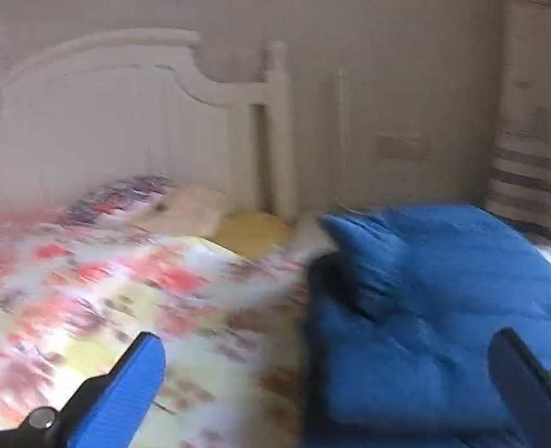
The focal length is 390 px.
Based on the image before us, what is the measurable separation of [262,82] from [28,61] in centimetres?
101.5

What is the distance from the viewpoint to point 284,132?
1.261m

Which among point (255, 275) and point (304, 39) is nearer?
point (255, 275)

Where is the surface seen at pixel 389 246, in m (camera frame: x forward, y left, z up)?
(0.379, -0.114, -0.023)

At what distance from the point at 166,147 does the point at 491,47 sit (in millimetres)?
1183

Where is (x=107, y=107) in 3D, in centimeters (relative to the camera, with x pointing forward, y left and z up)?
(131.0, 62.8, 42.4)

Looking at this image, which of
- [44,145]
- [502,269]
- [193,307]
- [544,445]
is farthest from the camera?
[44,145]

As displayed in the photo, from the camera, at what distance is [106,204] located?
1.061 meters

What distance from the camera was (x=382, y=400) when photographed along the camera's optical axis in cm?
23.2

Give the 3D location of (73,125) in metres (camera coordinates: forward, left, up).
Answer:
(1.349, 0.799, 0.377)

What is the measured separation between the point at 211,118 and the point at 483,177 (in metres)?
0.977

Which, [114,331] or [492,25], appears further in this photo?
[492,25]

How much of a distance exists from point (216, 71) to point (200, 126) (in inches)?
7.63

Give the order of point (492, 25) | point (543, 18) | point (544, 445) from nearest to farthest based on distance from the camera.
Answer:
point (544, 445) < point (543, 18) < point (492, 25)

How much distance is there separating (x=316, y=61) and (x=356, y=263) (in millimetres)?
1014

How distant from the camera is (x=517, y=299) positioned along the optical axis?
284 millimetres

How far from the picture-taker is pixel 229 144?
4.284 ft

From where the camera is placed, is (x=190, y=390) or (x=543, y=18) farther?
(x=543, y=18)

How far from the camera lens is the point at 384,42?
114.5 cm

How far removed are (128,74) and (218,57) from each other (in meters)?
0.337

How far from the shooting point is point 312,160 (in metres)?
1.305

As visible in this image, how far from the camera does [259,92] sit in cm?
122.7

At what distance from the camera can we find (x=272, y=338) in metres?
0.443
